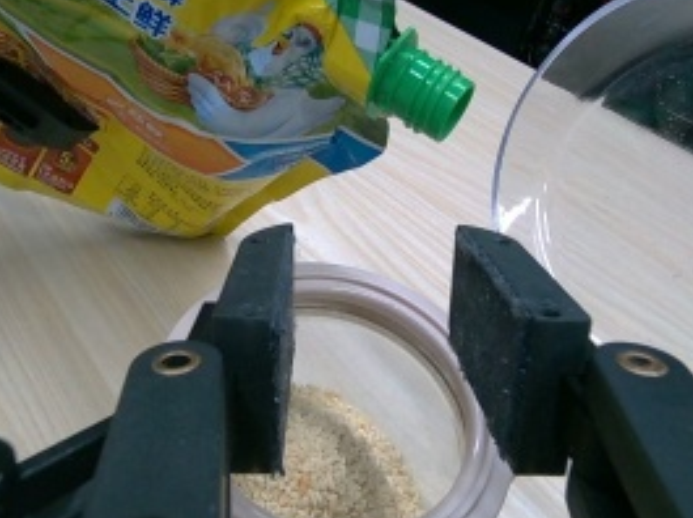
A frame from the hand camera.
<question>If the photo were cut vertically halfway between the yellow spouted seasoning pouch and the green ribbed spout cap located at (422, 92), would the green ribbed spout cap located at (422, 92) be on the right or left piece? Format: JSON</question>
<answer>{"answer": "right"}</answer>
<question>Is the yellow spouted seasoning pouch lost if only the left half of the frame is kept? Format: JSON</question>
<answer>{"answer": "no"}</answer>
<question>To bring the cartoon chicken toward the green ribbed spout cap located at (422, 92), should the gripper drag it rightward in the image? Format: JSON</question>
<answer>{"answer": "yes"}</answer>
